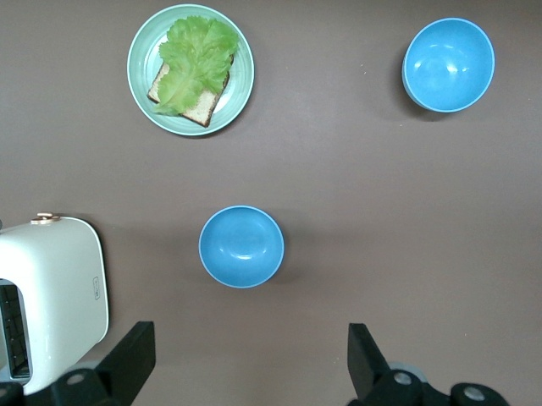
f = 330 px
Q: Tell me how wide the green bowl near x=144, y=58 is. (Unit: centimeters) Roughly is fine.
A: 20cm
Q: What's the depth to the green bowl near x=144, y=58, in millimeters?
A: 518mm
